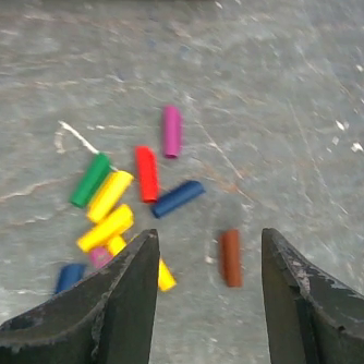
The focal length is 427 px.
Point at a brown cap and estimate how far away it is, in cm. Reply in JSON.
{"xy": [231, 257], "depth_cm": 31.0}
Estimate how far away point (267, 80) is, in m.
0.384
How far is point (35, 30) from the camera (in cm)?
33.2
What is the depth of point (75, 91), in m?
0.325
